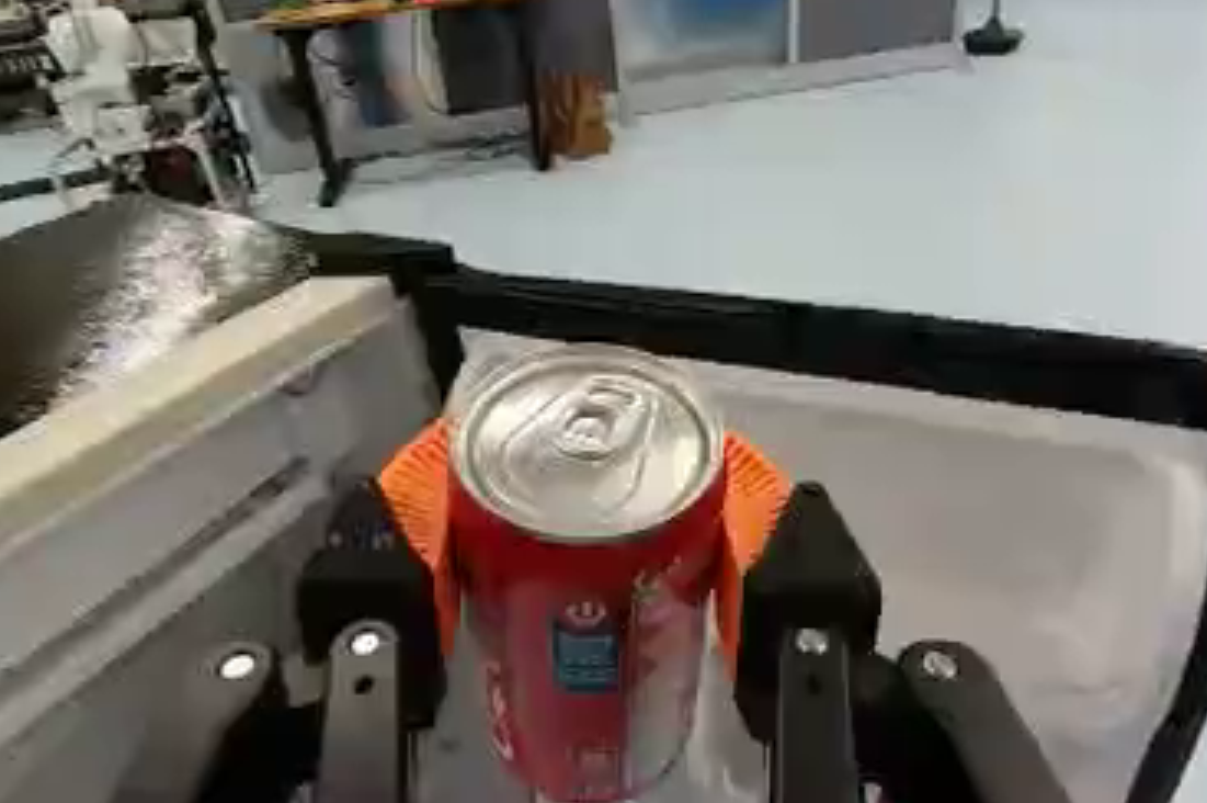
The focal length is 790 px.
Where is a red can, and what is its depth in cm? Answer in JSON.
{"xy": [583, 449], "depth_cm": 15.7}
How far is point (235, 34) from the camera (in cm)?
331.7
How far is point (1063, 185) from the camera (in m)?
2.587
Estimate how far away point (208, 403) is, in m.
0.414
